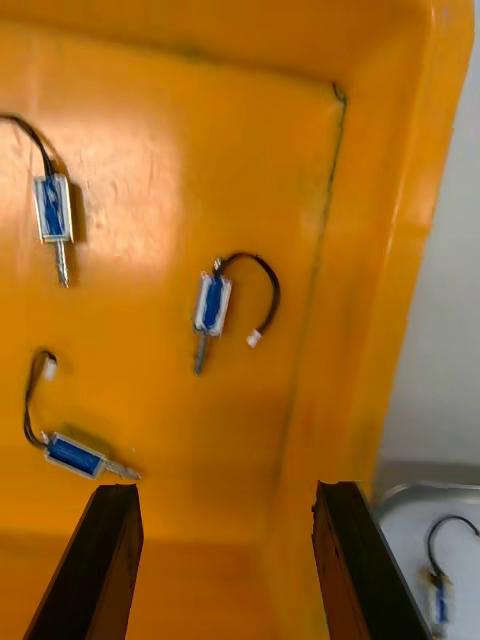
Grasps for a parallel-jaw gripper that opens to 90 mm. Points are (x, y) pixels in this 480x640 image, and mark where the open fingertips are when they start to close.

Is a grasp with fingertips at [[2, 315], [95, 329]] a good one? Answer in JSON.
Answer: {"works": false, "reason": "misses"}

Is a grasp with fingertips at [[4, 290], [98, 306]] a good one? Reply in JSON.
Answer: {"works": false, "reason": "misses"}

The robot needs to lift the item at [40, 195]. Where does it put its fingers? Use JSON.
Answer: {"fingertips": [[20, 215], [98, 212]]}

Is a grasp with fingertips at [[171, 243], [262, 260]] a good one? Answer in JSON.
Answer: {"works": false, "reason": "slips"}

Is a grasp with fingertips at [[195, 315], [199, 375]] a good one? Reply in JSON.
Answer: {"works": false, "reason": "finger_hits_object"}

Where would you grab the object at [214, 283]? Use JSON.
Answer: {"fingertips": [[172, 302], [242, 319]]}

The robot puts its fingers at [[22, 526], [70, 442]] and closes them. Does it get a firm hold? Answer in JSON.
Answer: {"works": false, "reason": "finger_hits_object"}

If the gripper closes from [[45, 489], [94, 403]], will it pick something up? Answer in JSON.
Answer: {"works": true}

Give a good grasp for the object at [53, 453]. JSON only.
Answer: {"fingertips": [[67, 478], [96, 421]]}

